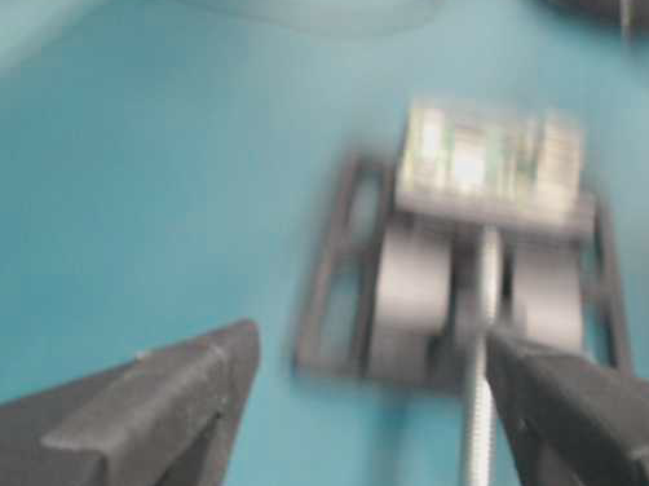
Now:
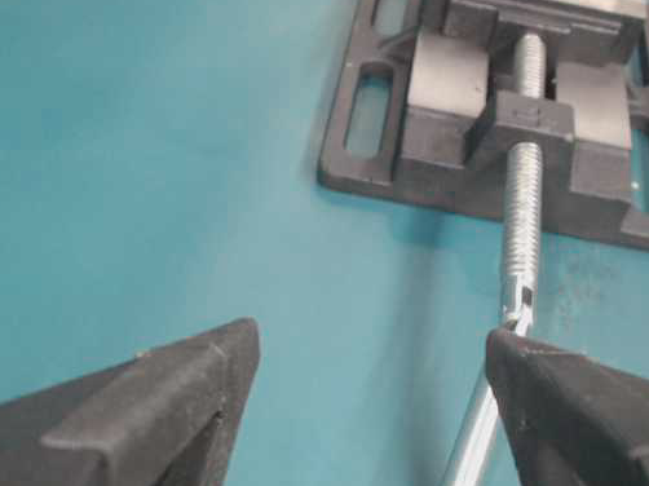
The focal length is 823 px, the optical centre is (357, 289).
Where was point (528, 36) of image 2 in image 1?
[487, 236]
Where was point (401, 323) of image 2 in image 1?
out of view
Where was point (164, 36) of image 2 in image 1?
[156, 226]
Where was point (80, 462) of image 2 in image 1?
on the gripper
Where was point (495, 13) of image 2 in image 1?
[457, 215]
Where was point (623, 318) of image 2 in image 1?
out of view
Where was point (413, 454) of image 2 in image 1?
out of view
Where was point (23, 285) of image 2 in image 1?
out of view
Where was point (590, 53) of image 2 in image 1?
[544, 249]
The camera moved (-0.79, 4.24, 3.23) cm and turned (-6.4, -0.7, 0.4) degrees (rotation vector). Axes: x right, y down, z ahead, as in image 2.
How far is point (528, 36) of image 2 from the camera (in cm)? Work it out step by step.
Match in image 1: (487, 236)
Lens distortion: small
With the camera's turn undone = (487, 236) rotated by (6.4, 0.7, -0.4) degrees = (498, 141)
Shift in y = 141 - 36 = 105 px
Pixels from centre = 141 - 289 = -148 px
Depth = (focal length * move down - pixels from centre * move ahead) / shift = (823 * 4.24 - (-148) * 3.23) / 105 = (3489.52 - (-478.04)) / 105 = 3967.56 / 105 = 37.8 cm
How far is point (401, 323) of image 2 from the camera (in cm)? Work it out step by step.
Match in image 1: out of view, so can't triangulate
Depth ≈ 32.5 cm
